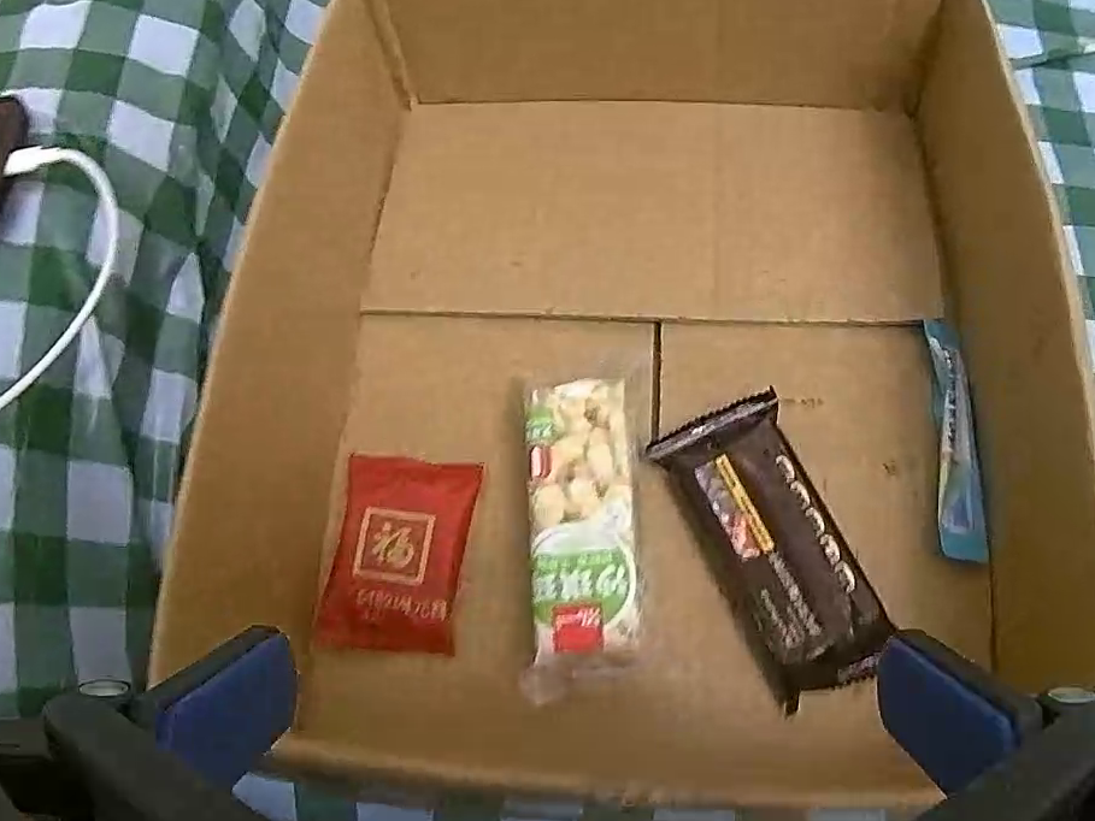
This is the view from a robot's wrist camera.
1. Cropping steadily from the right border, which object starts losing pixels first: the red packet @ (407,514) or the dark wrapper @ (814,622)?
The dark wrapper.
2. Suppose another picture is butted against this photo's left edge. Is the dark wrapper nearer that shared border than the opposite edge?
No.
